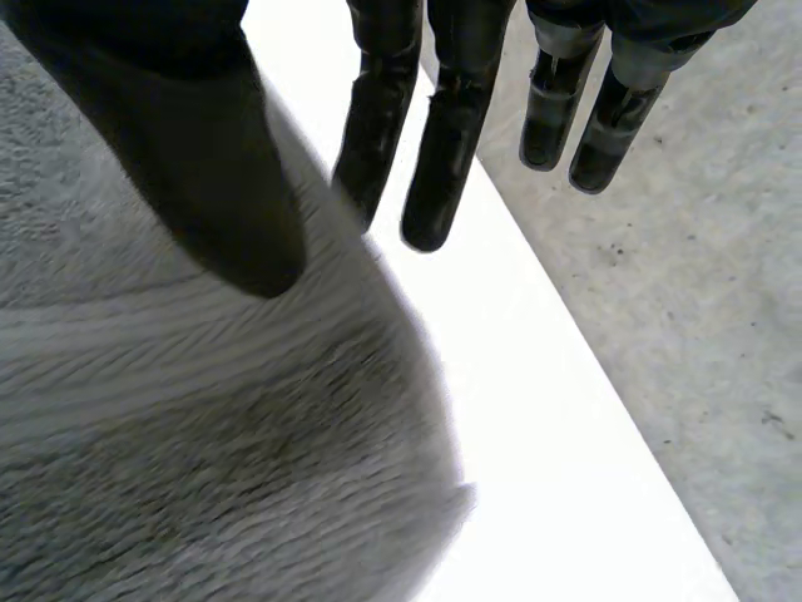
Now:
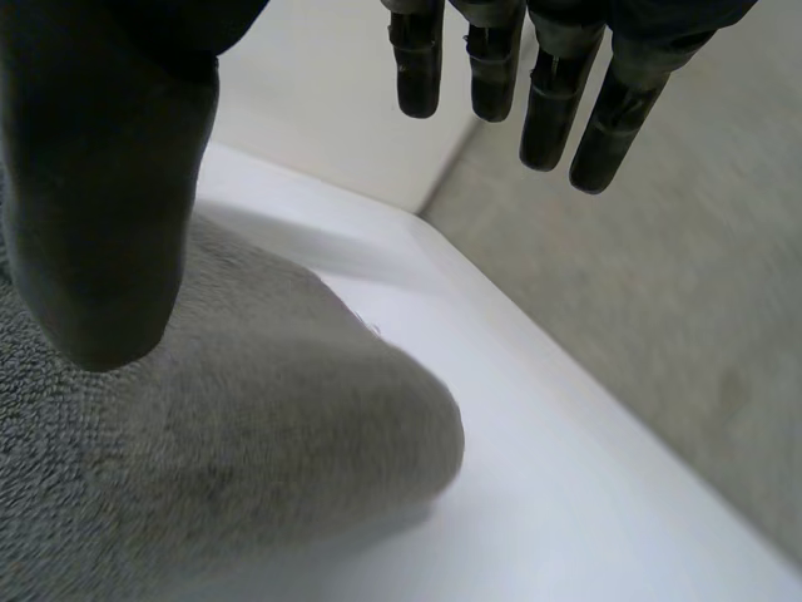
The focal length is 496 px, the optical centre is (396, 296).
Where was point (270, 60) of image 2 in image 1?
out of view
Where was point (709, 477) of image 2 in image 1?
[507, 190]
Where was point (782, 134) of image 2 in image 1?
out of view
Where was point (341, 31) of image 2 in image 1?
out of view
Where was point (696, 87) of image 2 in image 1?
out of view
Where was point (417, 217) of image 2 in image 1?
out of view
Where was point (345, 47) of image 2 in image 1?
out of view
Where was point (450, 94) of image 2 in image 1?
out of view
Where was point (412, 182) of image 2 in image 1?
out of view
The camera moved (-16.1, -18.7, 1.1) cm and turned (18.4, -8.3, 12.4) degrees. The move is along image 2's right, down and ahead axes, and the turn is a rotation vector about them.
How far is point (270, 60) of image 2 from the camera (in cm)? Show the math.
Match in image 1: out of view, so can't triangulate
Depth by eye: about 63.1 cm
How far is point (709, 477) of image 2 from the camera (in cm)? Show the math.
Match in image 1: (507, 190)
Lens distortion: small
Without the rotation = (507, 190) rotated by (-18.4, 8.3, -12.4) degrees = (573, 319)
Parallax in y = 319 - 477 = -158 px
Pixels from centre = 319 - 296 = 23 px
Depth = (focal length * move down - pixels from centre * move ahead) / parallax = (496 * (-18.7) - 23 * 1.1) / (-158) = (-9275.2 - 25.3) / (-158) = -9300.5 / (-158) = 58.9 cm
